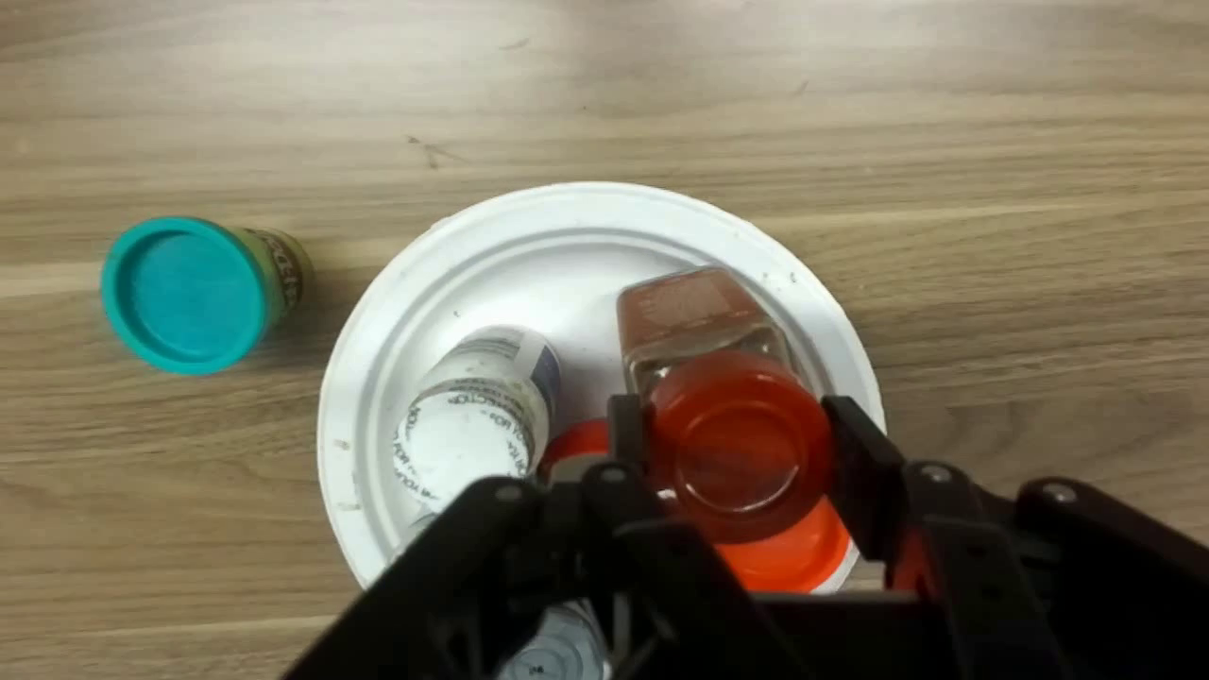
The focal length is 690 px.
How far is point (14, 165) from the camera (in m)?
0.26
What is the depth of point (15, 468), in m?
0.29
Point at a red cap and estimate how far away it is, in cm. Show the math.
Location: (740, 428)
Opposite edges: (740, 351), (740, 542)
Size in pixels = 542 - 351 = 191 px
True size: about 4.4 cm
Distance from the camera = focal length * true size / size in pixels = 690 * 4.4 / 191 = 15.9 cm
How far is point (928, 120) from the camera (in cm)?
25.6
